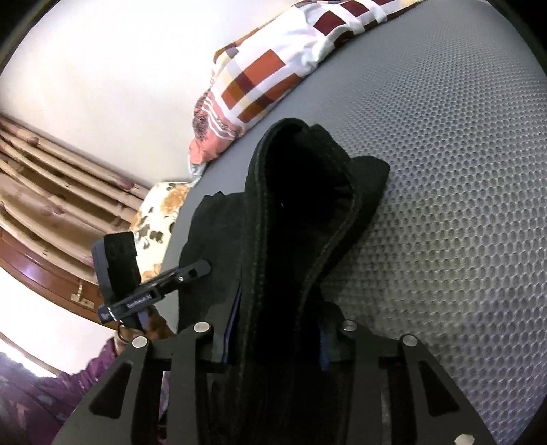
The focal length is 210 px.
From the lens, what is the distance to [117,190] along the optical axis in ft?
3.612

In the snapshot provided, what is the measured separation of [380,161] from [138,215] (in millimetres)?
1136

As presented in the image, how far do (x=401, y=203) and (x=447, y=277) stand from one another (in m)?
0.057

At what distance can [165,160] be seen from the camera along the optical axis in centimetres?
91.9

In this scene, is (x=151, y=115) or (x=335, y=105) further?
(x=151, y=115)

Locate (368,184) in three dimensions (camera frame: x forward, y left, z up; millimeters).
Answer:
(133, -69, 33)

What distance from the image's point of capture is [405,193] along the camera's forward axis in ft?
0.377

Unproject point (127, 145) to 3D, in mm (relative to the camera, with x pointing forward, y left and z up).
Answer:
(843, 725, 444)

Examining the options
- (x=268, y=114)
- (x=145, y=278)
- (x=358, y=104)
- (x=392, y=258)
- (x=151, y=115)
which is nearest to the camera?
(x=392, y=258)

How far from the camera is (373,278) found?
11.3 centimetres

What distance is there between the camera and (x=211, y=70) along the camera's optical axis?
0.468 meters

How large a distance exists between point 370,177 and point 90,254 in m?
1.499

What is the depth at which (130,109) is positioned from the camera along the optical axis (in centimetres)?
63.6

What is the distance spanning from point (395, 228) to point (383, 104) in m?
0.134

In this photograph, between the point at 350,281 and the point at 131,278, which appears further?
the point at 131,278

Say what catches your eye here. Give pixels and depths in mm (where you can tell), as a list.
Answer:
- pants [308,205]
- flowered cushion [157,216]: 916 mm

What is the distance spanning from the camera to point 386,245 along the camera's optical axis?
11.4cm

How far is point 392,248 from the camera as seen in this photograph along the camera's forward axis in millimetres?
111
